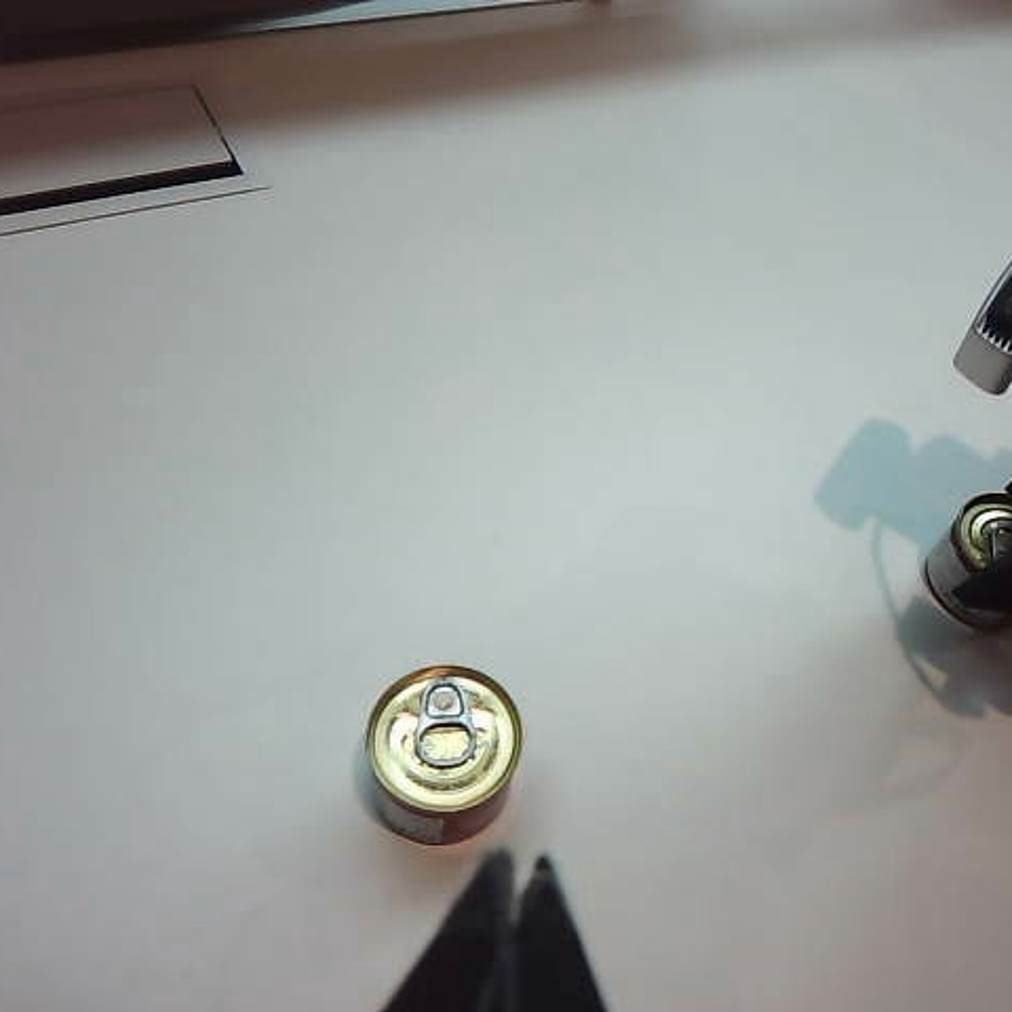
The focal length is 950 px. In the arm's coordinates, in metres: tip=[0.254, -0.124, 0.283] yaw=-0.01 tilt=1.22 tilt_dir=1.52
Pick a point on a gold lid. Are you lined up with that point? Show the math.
Gold lid: pixel (441, 732)
Going straight down, the gripper lands: below the image
Gap right in the image ≈ -0.024 m
Gap up in the image ≈ 0.119 m
Image right, in the arm's axes = (cos(yaw), sin(yaw)) = (cos(-0.01), sin(-0.01)) = (1.000, -0.010)
Image up, in the arm's axes = (-sin(yaw), cos(yaw)) = (0.010, 1.000)
Move = gap right × image right + gap up × image up = -0.024 × (1.000, -0.010) + 0.119 × (0.010, 1.000) = (-0.023, 0.119) m
New position = tip + move = (0.254, -0.124) + (-0.023, 0.119) = (0.231, -0.005) m
Distance to move = √((-0.023)² + 0.119²) = 0.121 m
Lined up (within 0.02 m)? 0.121 ≥ 0.02, so no
